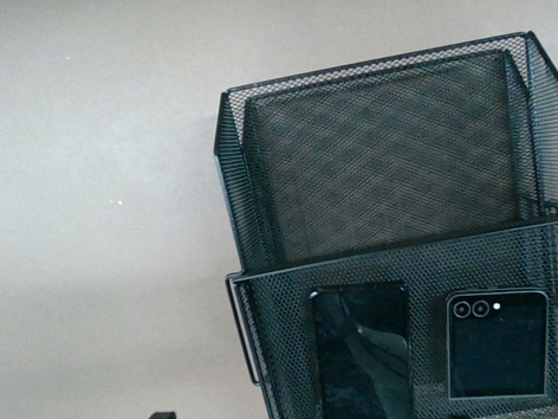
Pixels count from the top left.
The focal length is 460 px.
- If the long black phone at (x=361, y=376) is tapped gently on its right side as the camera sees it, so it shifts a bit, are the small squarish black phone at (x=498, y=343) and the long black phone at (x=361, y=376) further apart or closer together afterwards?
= further apart
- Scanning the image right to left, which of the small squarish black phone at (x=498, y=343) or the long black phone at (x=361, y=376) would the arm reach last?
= the long black phone
